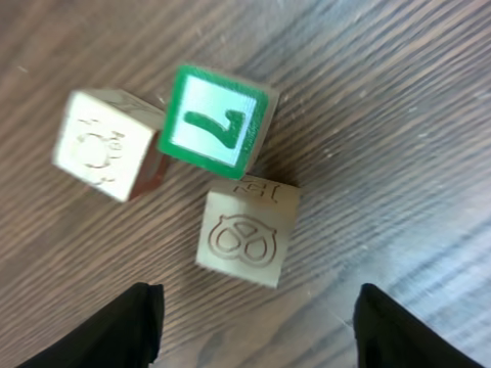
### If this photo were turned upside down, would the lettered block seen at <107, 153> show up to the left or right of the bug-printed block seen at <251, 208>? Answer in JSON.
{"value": "right"}

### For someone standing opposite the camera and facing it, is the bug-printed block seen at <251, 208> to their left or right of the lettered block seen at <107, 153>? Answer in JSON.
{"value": "left"}

